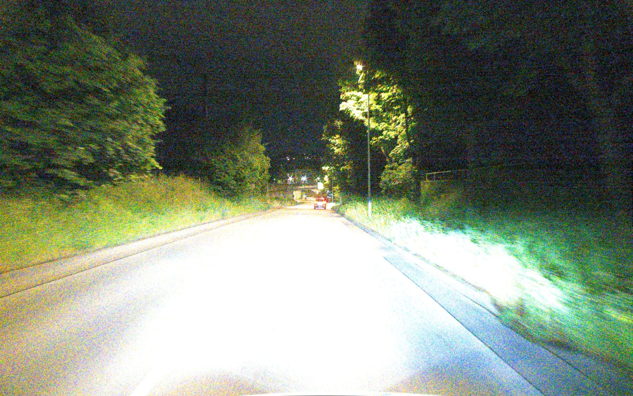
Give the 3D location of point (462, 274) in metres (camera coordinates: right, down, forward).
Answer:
(2.44, 1.31, 9.23)

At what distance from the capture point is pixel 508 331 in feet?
19.8

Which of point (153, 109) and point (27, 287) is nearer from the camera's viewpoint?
point (27, 287)

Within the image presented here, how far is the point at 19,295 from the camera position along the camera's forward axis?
8.12 m

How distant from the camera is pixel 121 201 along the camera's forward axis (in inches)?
827

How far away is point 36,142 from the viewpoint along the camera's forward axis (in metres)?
12.9

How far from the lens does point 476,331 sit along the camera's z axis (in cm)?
616

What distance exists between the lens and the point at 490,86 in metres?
15.9

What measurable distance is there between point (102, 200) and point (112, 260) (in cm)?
692

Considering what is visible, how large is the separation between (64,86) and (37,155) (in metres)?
1.81

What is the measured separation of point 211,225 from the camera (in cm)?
2643

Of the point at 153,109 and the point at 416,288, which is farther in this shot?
the point at 153,109

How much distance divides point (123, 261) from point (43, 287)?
143 inches

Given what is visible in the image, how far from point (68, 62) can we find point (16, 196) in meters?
3.89

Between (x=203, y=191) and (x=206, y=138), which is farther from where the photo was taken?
(x=206, y=138)

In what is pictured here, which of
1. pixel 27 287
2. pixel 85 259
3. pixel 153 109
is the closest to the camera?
pixel 27 287

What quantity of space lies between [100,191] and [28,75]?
841cm

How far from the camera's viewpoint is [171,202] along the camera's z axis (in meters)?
27.0

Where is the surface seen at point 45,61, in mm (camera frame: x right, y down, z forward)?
(-7401, -3383, 14241)

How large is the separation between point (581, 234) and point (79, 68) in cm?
1244

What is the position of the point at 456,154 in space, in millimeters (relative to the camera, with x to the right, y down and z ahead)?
(10450, -2946, 41132)

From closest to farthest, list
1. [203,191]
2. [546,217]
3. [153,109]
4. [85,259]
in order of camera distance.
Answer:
[546,217] → [85,259] → [153,109] → [203,191]

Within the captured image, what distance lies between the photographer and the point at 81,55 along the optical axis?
13.8 m
